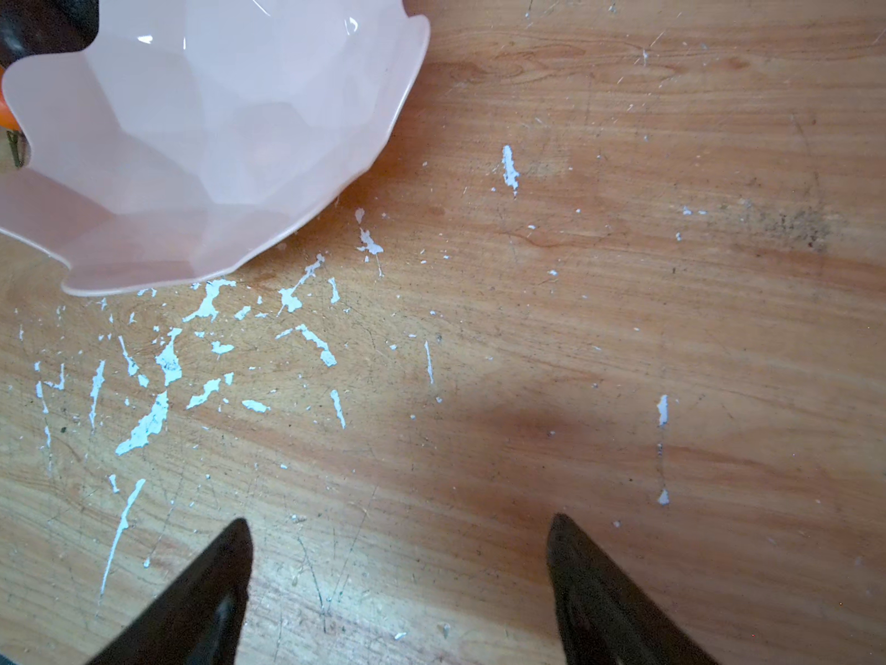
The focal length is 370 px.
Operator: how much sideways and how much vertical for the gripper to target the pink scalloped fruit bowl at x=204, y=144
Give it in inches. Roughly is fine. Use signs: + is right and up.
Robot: [-5, 3]
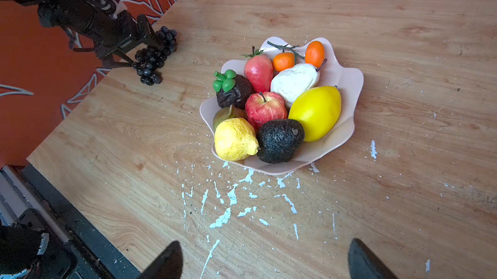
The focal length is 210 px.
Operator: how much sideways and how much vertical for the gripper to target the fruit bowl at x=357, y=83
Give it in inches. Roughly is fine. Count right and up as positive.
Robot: [5, 0]
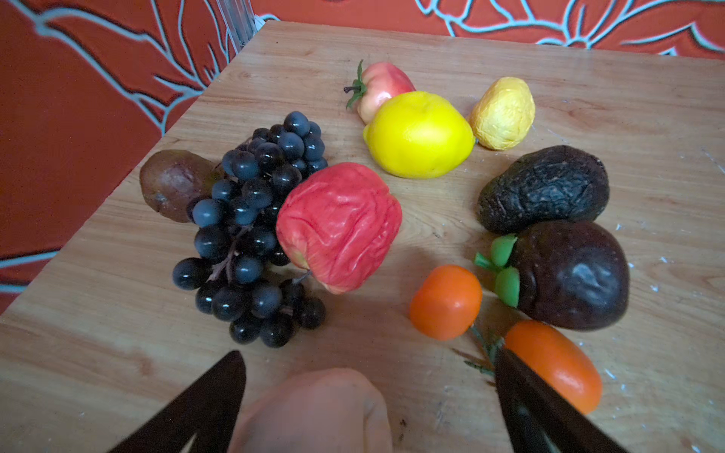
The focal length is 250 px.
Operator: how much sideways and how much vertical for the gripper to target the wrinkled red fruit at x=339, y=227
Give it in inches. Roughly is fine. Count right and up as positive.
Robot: [-1, 1]
